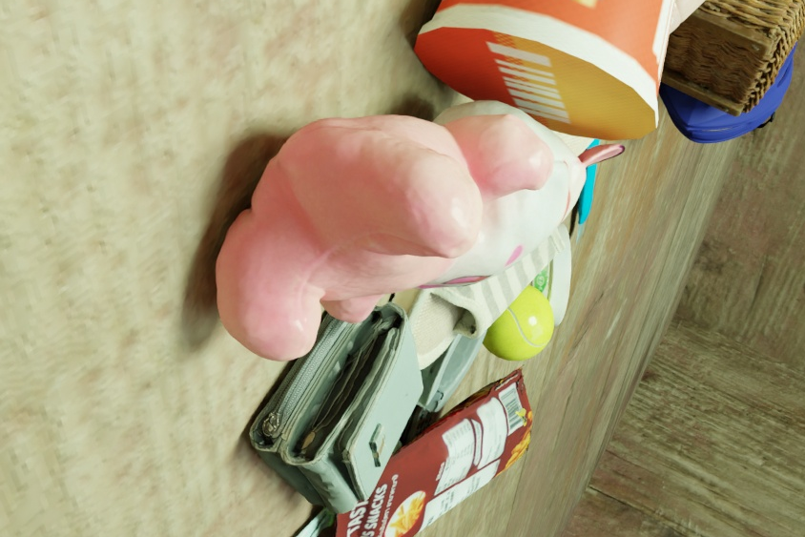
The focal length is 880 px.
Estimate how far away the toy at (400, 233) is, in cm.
41.1
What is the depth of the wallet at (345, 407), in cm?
49.5
